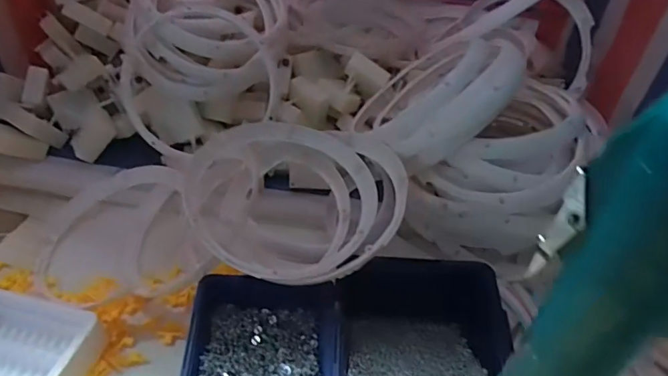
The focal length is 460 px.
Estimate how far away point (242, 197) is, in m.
0.419
